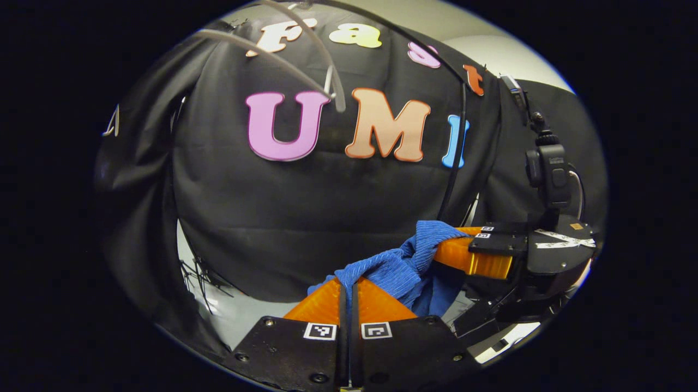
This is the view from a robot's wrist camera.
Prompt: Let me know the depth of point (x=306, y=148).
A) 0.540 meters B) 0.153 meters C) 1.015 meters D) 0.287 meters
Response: A

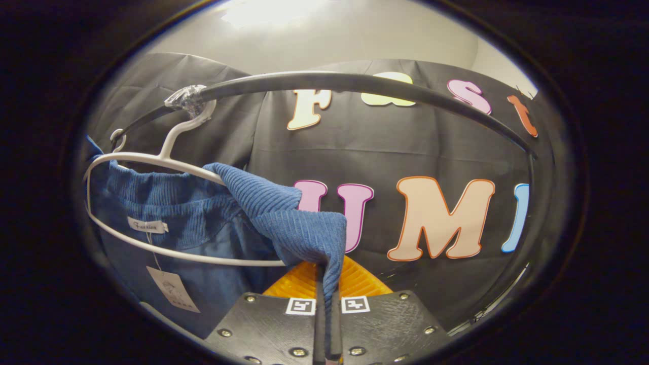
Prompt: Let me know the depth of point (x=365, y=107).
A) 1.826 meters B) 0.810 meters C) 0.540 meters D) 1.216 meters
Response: C

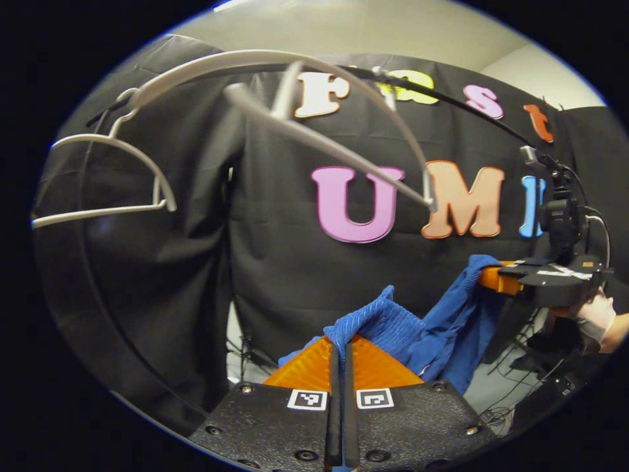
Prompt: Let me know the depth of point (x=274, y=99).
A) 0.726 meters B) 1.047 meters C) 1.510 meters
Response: A

